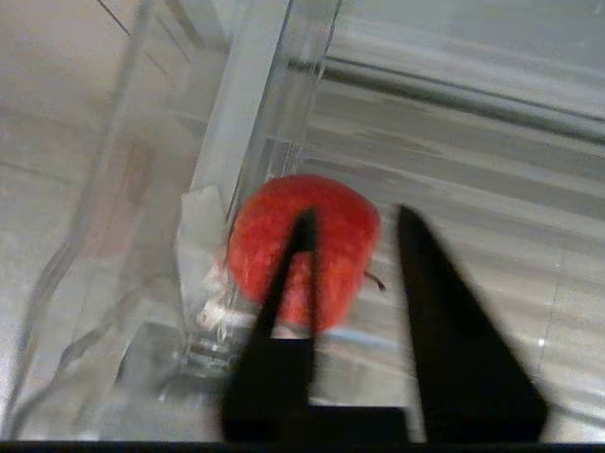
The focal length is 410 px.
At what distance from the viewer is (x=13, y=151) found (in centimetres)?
120.6

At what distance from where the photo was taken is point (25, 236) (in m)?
1.19

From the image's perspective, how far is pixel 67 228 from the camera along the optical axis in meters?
1.17

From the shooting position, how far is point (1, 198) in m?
1.20

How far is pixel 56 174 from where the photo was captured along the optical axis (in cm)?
118.4

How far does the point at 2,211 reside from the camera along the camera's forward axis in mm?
1202

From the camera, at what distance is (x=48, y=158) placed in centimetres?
119.1
